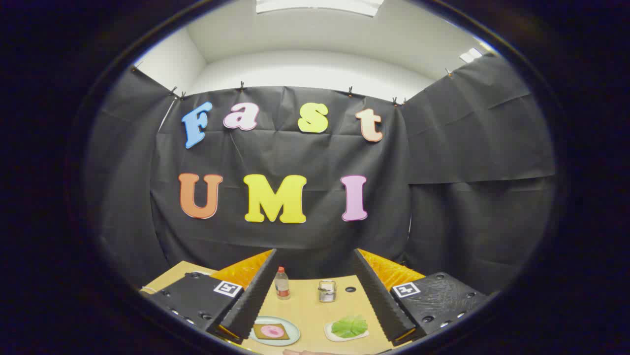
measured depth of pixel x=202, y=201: 757 mm
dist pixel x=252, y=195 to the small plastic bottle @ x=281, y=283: 561 mm
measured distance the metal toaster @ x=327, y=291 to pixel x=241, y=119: 1185 mm
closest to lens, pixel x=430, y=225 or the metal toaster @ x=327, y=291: the metal toaster @ x=327, y=291
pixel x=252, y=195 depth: 837 mm
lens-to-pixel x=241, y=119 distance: 857 mm
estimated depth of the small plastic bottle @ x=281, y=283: 483 mm
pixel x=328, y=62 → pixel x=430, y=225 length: 1649 mm
